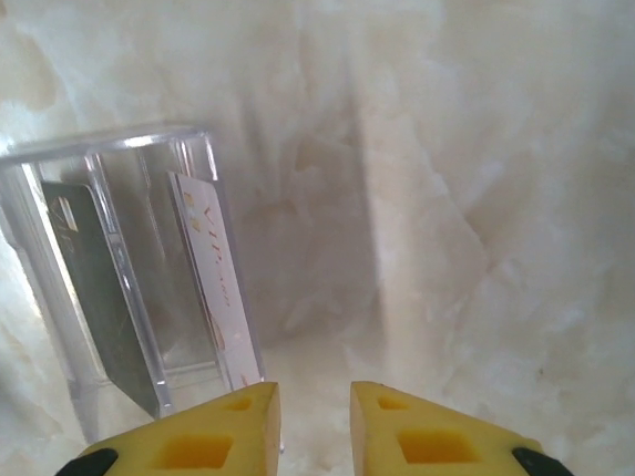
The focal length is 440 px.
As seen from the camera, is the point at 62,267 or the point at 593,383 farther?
the point at 593,383

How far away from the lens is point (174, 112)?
0.160m

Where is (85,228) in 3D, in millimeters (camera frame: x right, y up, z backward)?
(-74, 3, -137)

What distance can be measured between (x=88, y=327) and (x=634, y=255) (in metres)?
0.244

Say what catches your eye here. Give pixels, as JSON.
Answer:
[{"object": "clear tray", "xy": [126, 148]}]

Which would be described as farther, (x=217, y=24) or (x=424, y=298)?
(x=424, y=298)

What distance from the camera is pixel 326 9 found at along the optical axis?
0.156m

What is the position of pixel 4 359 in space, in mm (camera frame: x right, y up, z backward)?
(-133, -51, -182)

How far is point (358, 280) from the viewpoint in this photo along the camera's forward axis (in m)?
0.190

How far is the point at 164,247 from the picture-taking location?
17.5 cm

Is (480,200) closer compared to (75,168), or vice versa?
(75,168)

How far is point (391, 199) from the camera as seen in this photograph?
181 mm

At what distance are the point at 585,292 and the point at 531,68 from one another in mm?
108

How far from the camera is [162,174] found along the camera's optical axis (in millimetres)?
166

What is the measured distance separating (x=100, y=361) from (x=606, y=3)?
25.1 centimetres

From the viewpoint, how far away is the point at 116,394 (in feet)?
0.635

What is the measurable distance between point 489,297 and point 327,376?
0.084 m

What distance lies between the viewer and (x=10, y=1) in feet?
0.470
